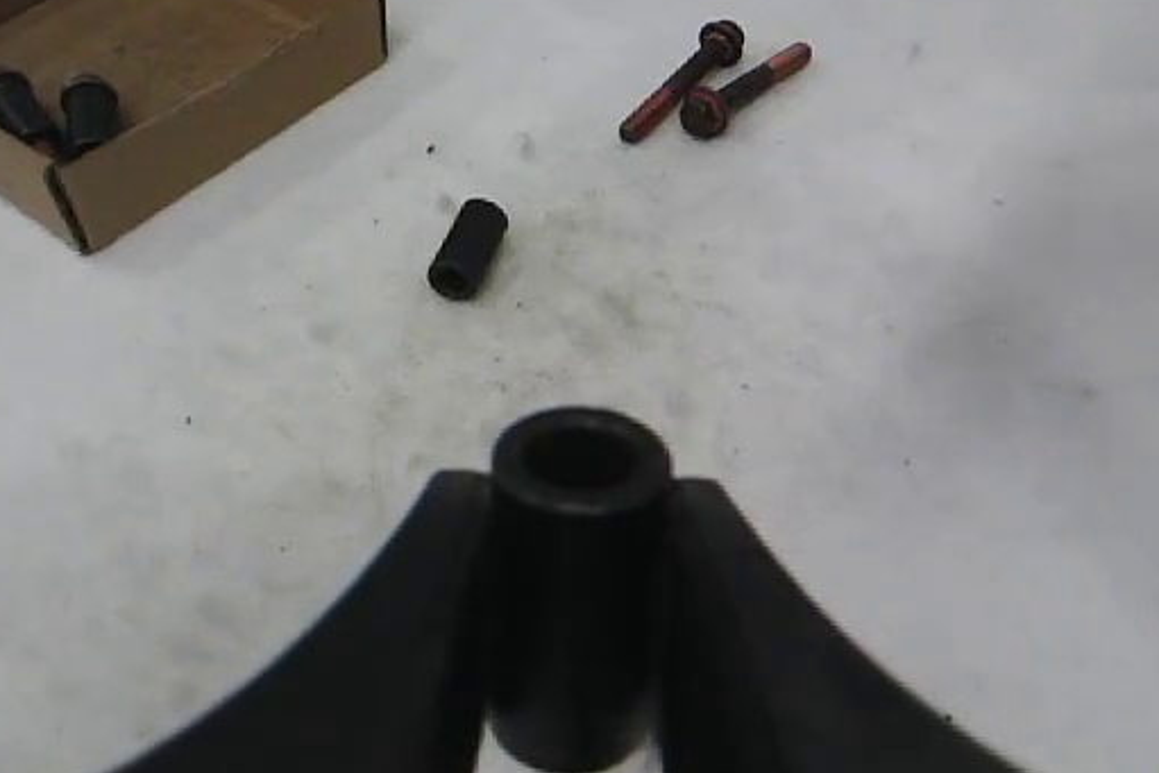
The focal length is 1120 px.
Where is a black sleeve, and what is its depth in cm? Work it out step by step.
Location: (572, 615)
Edges: (491, 590), (656, 593)
Span in the image = sqrt((656 - 491)^2 + (593 - 590)^2) = 165 px
Physical span ≈ 1.6 cm
Depth = focal length * physical span / span in the image = 1120 * 1.6 / 165 = 10.9 cm
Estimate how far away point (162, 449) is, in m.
0.328
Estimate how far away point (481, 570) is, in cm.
10.7
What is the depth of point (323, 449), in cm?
32.7
